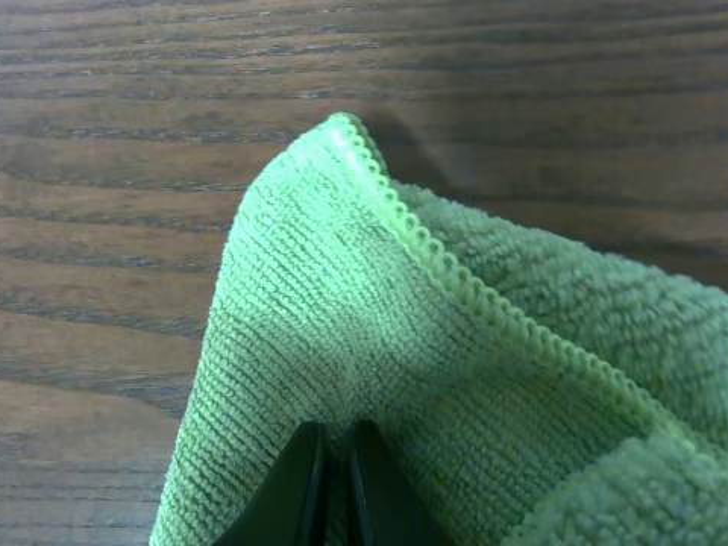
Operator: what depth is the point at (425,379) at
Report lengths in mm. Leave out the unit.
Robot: 95
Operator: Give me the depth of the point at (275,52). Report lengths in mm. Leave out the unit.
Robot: 120
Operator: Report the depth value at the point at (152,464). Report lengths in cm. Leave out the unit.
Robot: 10.1
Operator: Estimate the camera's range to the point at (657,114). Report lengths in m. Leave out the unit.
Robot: 0.110
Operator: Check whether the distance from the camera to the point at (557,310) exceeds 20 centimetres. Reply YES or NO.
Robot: NO
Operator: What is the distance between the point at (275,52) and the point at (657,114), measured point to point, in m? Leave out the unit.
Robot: 0.088
